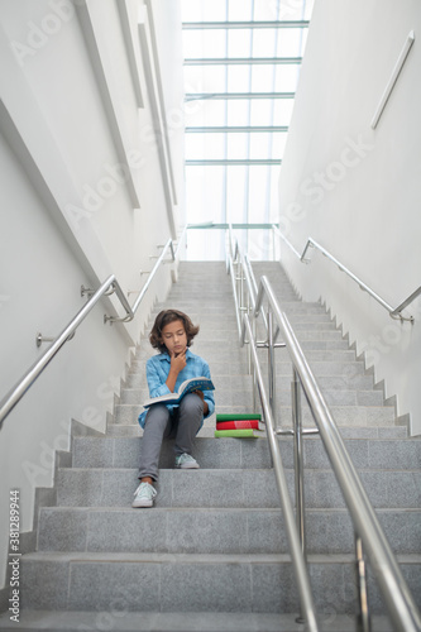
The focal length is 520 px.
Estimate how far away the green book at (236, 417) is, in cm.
230.4
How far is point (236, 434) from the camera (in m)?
2.176
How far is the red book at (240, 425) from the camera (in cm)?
225.4
